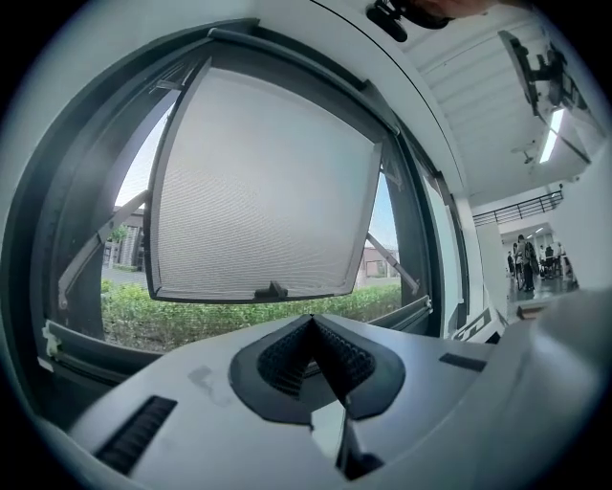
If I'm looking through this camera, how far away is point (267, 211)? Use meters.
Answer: Depth: 0.451 meters.
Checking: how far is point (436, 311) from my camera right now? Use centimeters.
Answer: That's 37.0 centimeters.
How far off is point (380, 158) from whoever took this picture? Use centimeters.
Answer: Approximately 58.5 centimeters.
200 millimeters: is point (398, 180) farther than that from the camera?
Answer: Yes.
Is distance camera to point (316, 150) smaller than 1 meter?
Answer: Yes.
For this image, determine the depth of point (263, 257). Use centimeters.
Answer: 47.4 centimeters, roughly.
